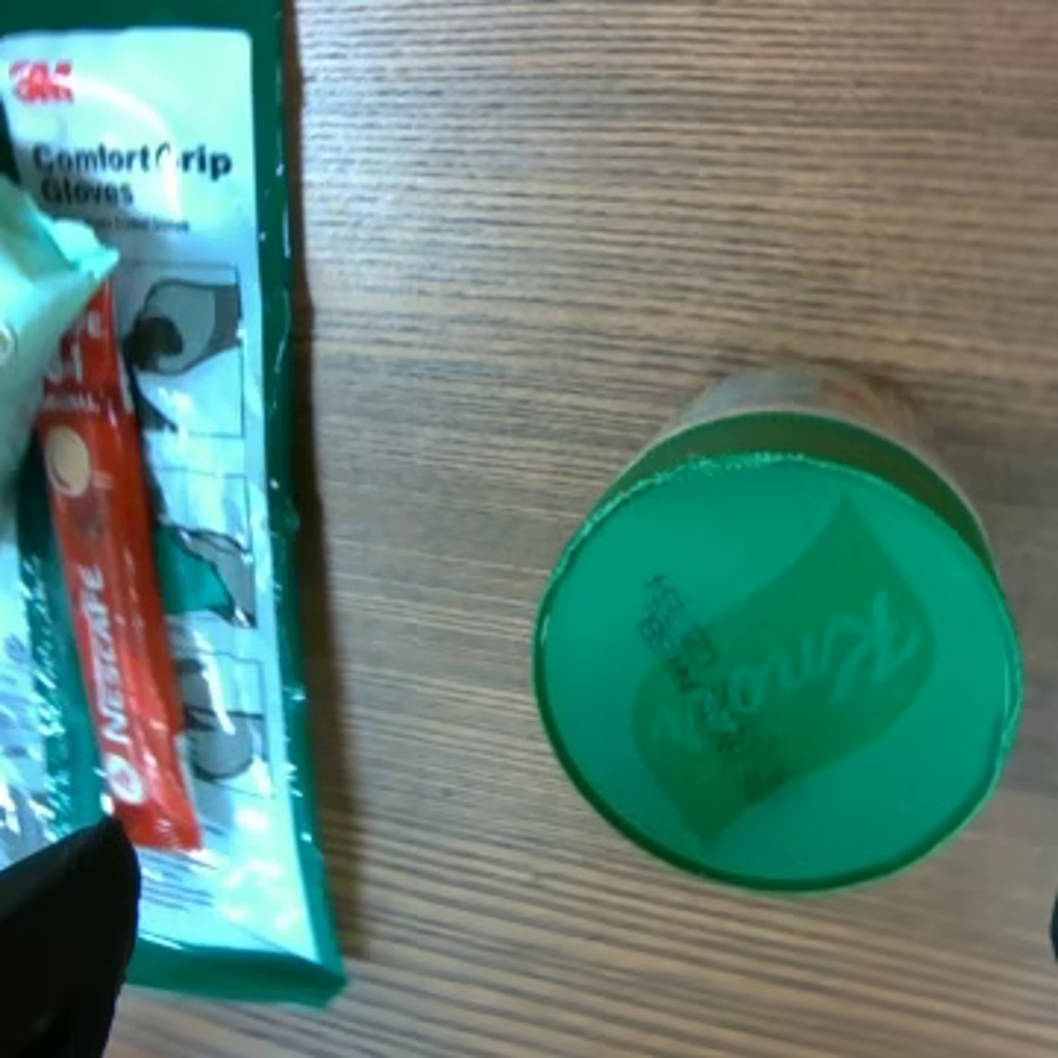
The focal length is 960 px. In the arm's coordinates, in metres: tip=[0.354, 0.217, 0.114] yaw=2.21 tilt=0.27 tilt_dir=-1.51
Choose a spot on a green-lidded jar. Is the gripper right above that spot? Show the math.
Green-lidded jar: pixel (777, 662)
Where the gripper would land: (660, 704)
Offset right in the image ~ 0.015 m
Offset up in the image ~ 0.009 m
Image right, in the arm's axes = (cos(yaw), sin(yaw)) = (cos(2.21), sin(2.21)) = (-0.597, 0.803)
Image up, in the arm's axes = (-sin(yaw), cos(yaw)) = (-0.803, -0.597)
Move = offset right * image right + offset up * image up = 0.015 * (-0.597, 0.803) + 0.009 * (-0.803, -0.597) = (-0.016, 0.007) m
New position = tip + move = (0.354, 0.217) + (-0.016, 0.007) = (0.338, 0.224) m
Length of the move = sqrt((-0.016)**2 + 0.007**2) = 0.017 m
Lined up (within 0.02 m)? 0.017 < 0.02, so yes
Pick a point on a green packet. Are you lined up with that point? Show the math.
Green packet: pixel (113, 92)
Where the gripper would land: (660, 704)
Offset right in the image ~ -0.133 m
Offset up in the image ~ 0.093 m
Image right, in the arm's axes = (cos(yaw), sin(yaw)) = (cos(2.21), sin(2.21)) = (-0.597, 0.803)
Image up, in the arm's axes = (-sin(yaw), cos(yaw)) = (-0.803, -0.597)
Move = offset right * image right + offset up * image up = -0.133 * (-0.597, 0.803) + 0.093 * (-0.803, -0.597) = (0.005, -0.162) m
New position = tip + move = (0.354, 0.217) + (0.005, -0.162) = (0.359, 0.055) m
Length of the move = sqrt(0.005**2 + (-0.162)**2) = 0.162 m
Lined up (within 0.02 m)? 0.162 >= 0.02, so no
